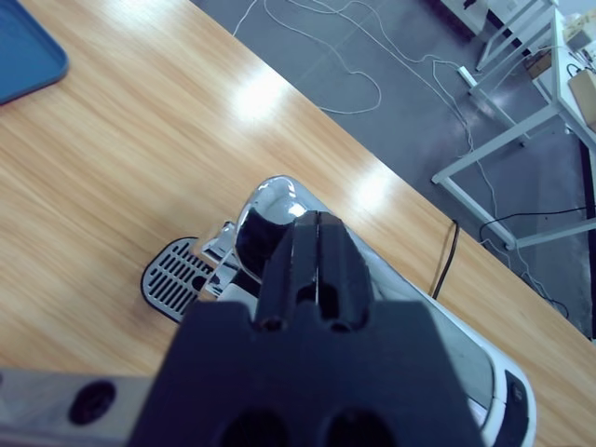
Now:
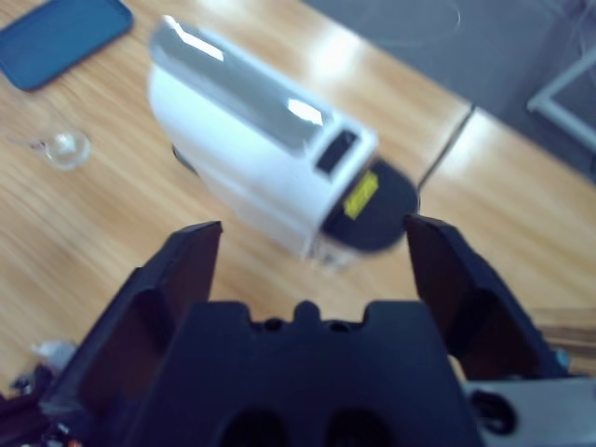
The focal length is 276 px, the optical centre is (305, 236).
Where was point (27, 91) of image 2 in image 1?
out of view
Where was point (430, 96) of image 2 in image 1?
[421, 209]
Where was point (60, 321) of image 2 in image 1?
out of view
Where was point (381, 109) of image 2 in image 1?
[382, 222]
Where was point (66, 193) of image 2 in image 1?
out of view
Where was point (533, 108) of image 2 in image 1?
[437, 181]
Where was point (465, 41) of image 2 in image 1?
[385, 117]
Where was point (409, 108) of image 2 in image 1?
[406, 222]
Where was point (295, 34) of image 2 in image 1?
[290, 124]
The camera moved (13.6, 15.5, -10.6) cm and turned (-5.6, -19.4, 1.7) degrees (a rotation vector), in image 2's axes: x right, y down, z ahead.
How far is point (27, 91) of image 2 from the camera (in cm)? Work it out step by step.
Same point in image 1: out of view, so can't triangulate
Estimated depth: about 44.5 cm
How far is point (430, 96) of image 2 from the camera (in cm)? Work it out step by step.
Same point in image 1: (421, 209)
Lens distortion: small
Corrected for the turn = (421, 209) rotated by (5.6, 19.4, -1.7) degrees = (557, 165)
Shift in x = 557 - 430 = 127 px
Pixels from centre = 557 - 305 = 252 px
Depth = (focal length * move right - pixels from centre * move ahead) / shift = (276 * 13.6 - 252 * (-10.6)) / 127 = (3753.6 - (-2671.2)) / 127 = 6424.8 / 127 = 50.6 cm
